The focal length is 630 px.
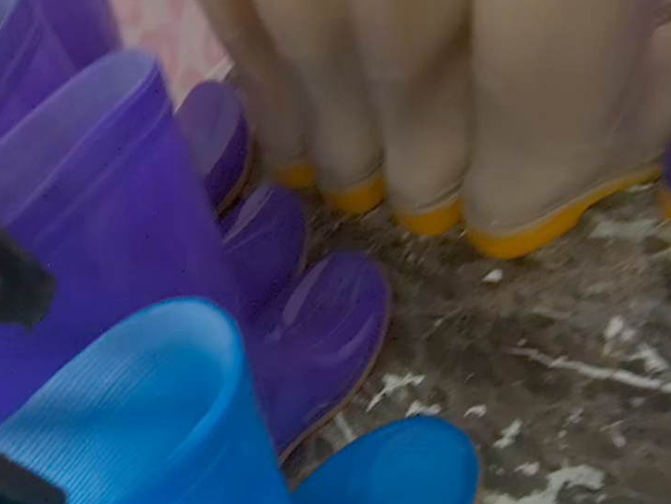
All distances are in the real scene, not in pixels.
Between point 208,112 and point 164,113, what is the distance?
0.369 m

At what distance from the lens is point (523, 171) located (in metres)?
0.429

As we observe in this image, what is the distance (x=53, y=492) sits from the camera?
10.6 centimetres

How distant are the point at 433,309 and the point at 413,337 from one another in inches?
1.00

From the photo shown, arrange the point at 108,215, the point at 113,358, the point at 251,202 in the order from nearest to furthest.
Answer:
the point at 113,358 → the point at 108,215 → the point at 251,202

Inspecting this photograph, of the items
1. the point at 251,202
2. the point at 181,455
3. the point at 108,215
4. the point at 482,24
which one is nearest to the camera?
the point at 181,455

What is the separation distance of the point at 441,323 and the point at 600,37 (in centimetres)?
18.6

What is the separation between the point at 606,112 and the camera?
0.423 meters

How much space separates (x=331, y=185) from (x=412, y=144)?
96 mm

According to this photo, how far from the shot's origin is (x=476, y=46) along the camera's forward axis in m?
0.360

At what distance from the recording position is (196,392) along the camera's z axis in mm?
167

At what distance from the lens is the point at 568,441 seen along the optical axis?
0.398 meters

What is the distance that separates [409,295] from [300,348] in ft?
0.347

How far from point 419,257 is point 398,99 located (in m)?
0.131

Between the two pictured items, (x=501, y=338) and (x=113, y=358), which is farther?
(x=501, y=338)

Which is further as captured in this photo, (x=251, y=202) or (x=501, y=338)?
(x=251, y=202)

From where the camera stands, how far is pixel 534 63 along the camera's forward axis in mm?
362

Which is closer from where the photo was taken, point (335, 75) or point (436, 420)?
point (436, 420)

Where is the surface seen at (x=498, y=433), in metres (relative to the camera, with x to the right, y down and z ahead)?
(0.103, 0.111, 0.409)

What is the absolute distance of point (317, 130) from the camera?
496 millimetres

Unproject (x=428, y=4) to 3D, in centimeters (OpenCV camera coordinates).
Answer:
(4.4, -11.5, 36.2)

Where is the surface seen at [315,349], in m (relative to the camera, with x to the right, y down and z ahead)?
(-0.015, 0.063, 0.422)

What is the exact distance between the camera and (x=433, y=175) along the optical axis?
0.471m
